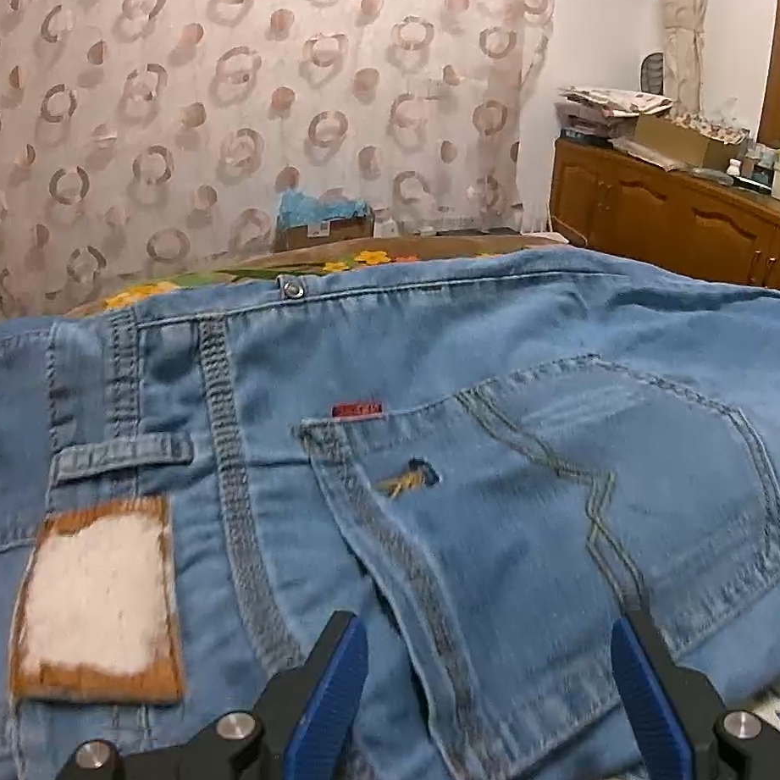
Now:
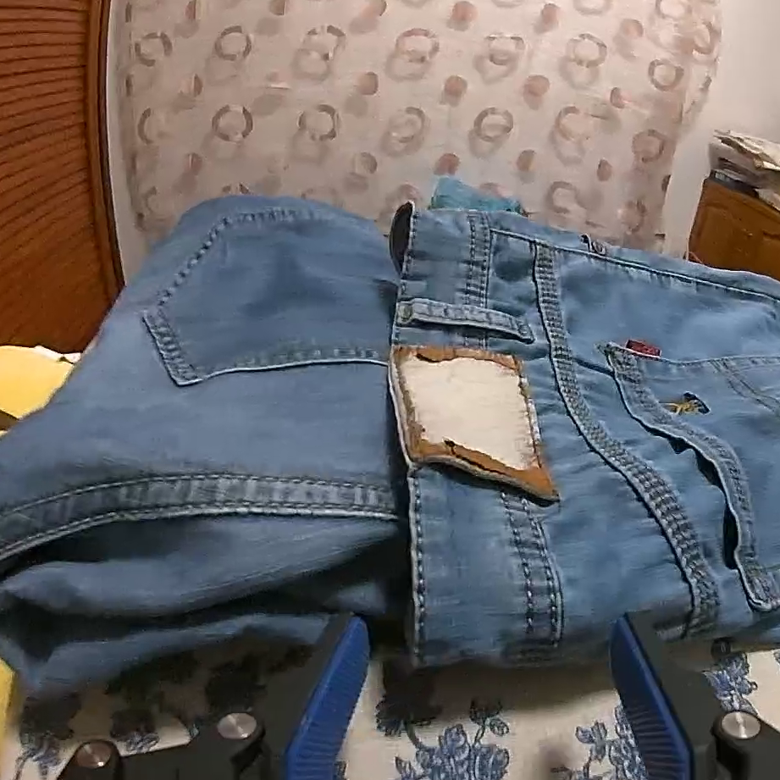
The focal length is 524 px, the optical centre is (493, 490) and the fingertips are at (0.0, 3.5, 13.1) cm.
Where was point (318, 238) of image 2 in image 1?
[22, 371]
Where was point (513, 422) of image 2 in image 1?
[145, 597]
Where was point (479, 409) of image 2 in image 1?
[107, 592]
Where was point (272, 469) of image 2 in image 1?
out of view
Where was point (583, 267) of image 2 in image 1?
[271, 324]
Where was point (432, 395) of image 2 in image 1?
[56, 590]
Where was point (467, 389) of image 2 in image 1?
[100, 564]
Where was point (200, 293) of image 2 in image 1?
out of view
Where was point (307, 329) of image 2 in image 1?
out of view
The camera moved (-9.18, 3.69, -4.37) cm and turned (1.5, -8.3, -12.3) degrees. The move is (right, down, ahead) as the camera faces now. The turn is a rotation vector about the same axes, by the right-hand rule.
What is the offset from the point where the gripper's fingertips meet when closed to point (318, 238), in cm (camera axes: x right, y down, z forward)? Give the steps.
Match in image 1: (22, 371)
Lens distortion: too large to triangulate
Depth ≈ 24.6 cm
Right of the camera ≈ -9.3 cm
Down from the camera ≈ -13.5 cm
From the fingertips = (right, down, depth) - fingertips = (-9.3, -13.5, 24.6) - (0.0, 3.5, 13.1) = (-9.3, -17.0, 11.5) cm
Would the fingertips close on that exact spot? no
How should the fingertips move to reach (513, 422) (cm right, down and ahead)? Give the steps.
Match in image 1: (145, 597)
Lens distortion: too large to triangulate
Depth ≈ 17.5 cm
Right of the camera = (x - centre x) * depth / focal length = (513 - 493) * 17.5 / 524 = 0.7 cm
Down from the camera = (y - centre y) * depth / focal length = (422 - 490) * 17.5 / 524 = -2.3 cm
From the fingertips = (right, down, depth) - fingertips = (0.7, -2.3, 17.5) - (0.0, 3.5, 13.1) = (0.7, -5.8, 4.4) cm
Would the fingertips close on that exact spot? no
